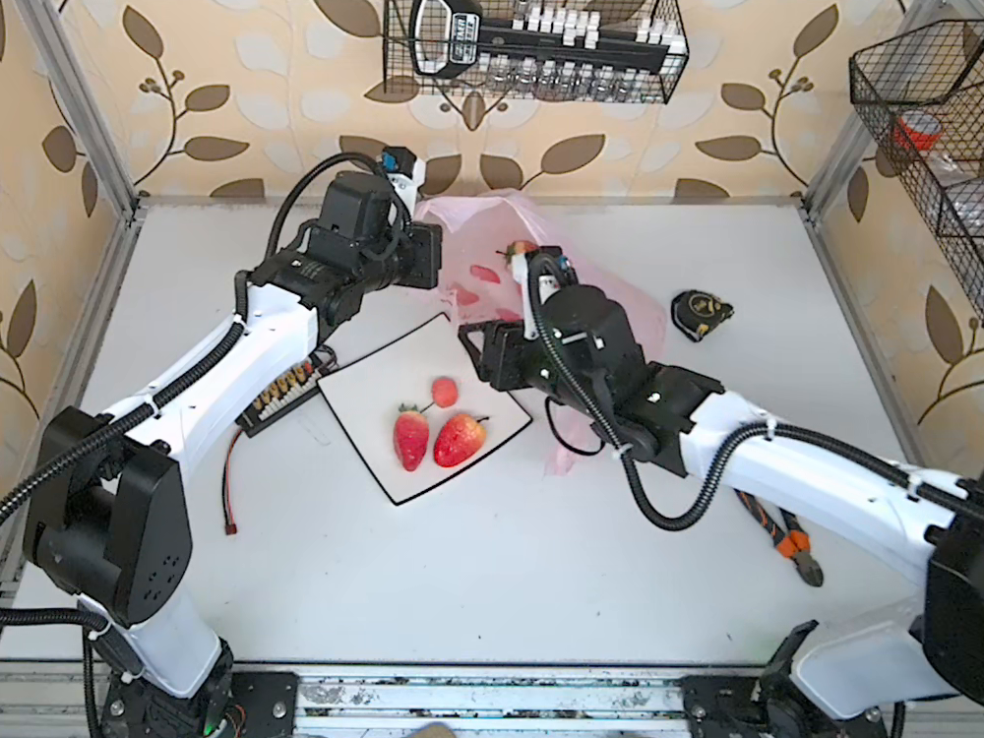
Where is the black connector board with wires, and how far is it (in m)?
(299, 386), 0.997 m
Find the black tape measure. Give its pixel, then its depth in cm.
(696, 312), 104.5 cm
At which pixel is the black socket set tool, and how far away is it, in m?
(450, 30), 0.856 m
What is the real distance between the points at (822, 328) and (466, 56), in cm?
66.1
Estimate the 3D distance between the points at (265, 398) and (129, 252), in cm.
39.6
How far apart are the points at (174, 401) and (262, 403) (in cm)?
49.1
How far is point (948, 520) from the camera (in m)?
0.444
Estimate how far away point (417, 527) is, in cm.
88.9
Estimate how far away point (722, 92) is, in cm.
110.6
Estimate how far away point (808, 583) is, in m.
0.832
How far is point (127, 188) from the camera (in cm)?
124.3
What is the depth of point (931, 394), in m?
0.986
